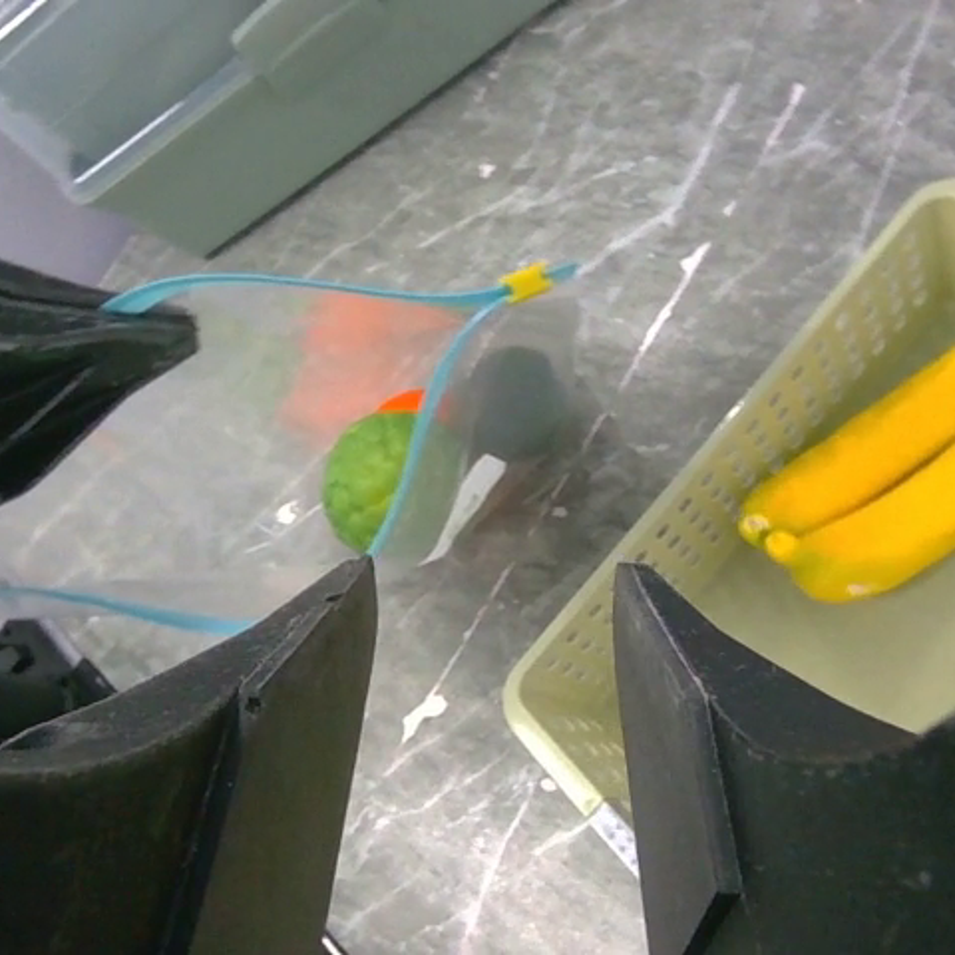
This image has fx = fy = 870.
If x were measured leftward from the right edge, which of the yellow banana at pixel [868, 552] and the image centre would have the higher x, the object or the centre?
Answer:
the centre
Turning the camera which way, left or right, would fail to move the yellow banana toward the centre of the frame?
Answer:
left
